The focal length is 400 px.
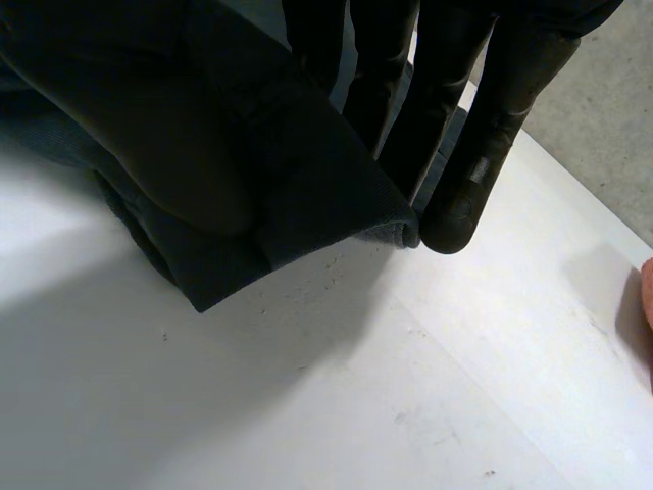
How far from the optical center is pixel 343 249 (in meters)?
0.195

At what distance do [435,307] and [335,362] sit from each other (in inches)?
2.99

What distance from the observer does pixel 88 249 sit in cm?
12.8

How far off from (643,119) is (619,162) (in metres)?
0.061

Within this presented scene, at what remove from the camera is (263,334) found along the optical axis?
143 mm

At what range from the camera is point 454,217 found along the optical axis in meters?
0.115

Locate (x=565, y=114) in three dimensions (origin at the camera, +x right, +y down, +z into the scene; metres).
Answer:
(0.357, -0.187, 0.586)

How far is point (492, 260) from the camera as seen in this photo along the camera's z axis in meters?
0.269

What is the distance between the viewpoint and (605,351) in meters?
0.276

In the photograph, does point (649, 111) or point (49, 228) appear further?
point (649, 111)

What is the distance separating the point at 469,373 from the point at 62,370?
0.535 feet

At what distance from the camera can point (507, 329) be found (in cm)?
22.8

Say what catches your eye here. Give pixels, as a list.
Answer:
- shorts [316, 184]

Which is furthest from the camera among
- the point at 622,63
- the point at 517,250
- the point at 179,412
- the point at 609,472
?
the point at 622,63

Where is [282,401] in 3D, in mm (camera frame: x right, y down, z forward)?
(-13, 52, 131)

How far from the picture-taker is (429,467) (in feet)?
0.477

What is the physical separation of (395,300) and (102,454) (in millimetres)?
131

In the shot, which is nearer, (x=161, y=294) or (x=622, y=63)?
(x=161, y=294)
